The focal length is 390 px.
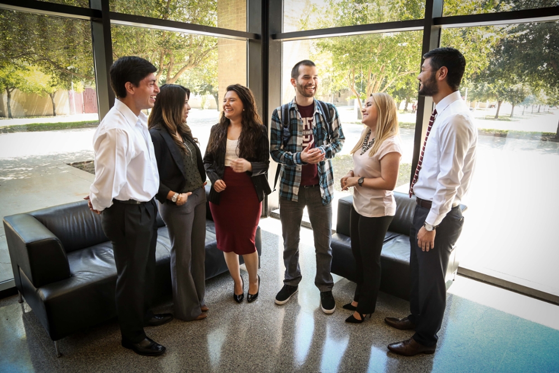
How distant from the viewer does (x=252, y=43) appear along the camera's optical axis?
517 centimetres

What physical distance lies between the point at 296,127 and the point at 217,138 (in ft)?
2.09

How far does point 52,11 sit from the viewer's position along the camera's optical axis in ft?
10.9

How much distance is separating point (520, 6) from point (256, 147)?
2.53m

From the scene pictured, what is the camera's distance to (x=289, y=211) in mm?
3240

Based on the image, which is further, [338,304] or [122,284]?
[338,304]

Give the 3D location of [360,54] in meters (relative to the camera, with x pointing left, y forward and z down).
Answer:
(-0.93, 4.45, -1.50)

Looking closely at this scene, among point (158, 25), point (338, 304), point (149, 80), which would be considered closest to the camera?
point (149, 80)

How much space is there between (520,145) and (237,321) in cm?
294

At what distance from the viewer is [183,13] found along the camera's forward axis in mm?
4418

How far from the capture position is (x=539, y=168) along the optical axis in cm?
348

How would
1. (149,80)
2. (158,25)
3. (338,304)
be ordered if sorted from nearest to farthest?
1. (149,80)
2. (338,304)
3. (158,25)

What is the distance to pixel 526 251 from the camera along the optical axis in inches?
143

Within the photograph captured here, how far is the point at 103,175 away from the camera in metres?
2.24

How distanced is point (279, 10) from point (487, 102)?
2813mm

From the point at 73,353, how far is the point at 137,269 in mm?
817

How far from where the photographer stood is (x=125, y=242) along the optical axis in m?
2.45

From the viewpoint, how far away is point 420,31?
3.90m

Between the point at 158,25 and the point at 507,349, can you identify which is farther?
the point at 158,25

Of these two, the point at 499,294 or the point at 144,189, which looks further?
the point at 499,294

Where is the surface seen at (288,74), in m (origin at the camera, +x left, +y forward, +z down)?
(-0.12, 5.33, -1.52)

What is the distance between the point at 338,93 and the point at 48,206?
11.1 feet

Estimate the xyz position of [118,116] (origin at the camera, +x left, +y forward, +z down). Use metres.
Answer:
(0.96, 2.33, -0.41)
